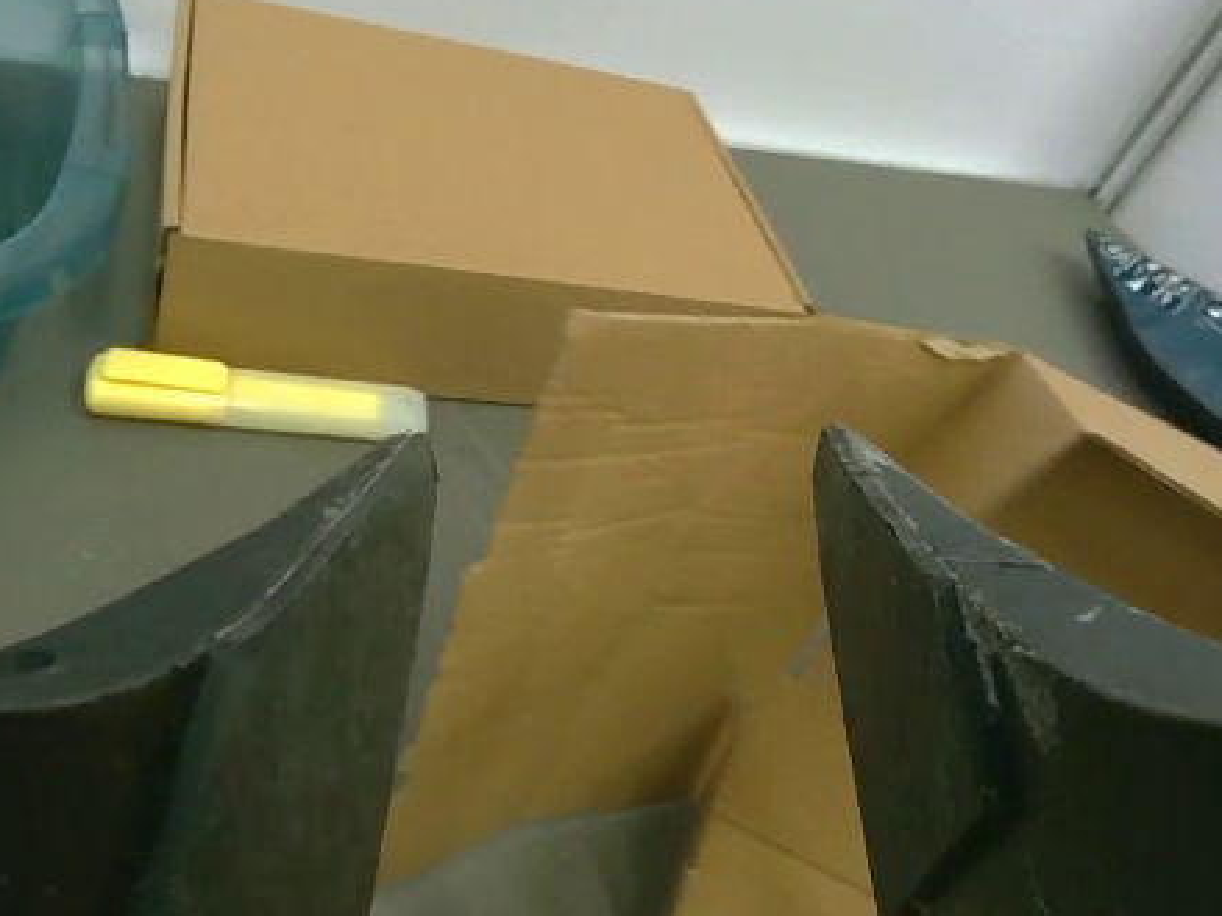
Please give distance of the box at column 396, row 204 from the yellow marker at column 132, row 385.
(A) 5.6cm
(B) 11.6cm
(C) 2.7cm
(B)
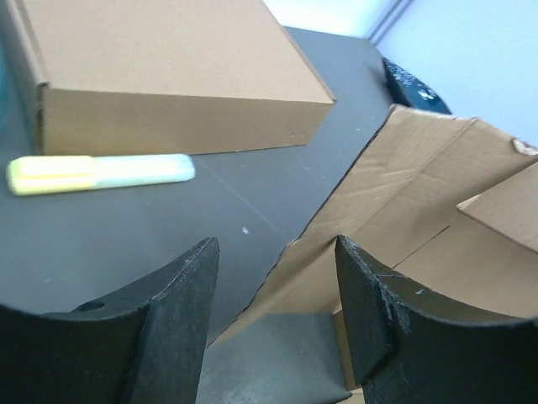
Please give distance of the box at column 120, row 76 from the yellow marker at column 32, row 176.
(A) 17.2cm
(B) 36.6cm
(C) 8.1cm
(C)
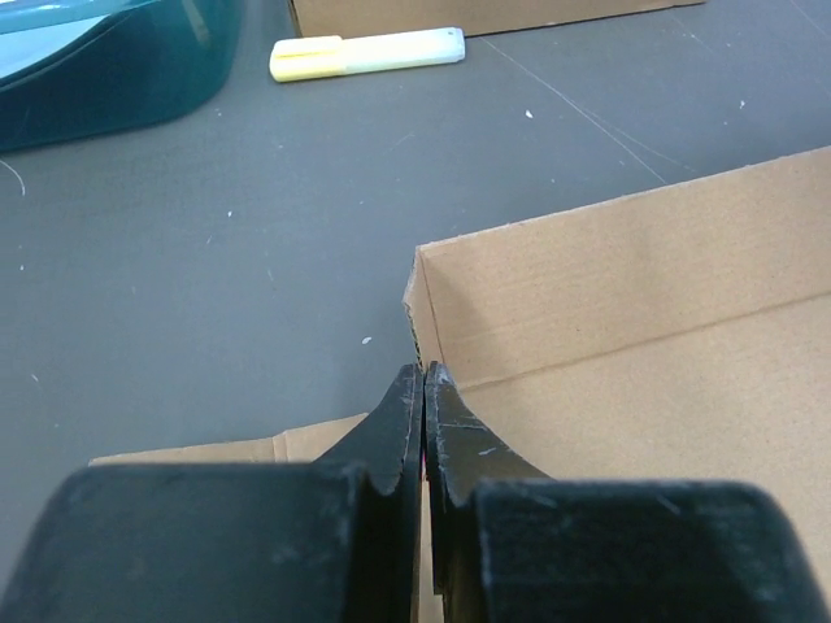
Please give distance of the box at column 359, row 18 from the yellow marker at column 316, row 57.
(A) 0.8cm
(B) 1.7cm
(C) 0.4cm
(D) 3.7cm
(D)
